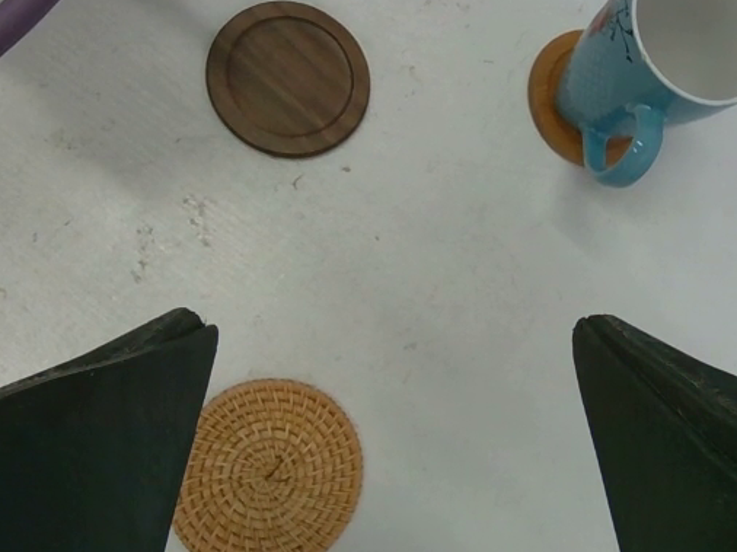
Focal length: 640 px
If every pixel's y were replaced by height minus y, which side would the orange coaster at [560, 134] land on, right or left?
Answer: right
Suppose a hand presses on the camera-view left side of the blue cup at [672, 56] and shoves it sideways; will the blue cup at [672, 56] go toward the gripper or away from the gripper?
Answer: away from the gripper
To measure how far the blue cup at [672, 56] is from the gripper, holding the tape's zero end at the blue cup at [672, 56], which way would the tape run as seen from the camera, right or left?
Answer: left
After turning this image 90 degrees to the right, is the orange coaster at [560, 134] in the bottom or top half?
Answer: bottom
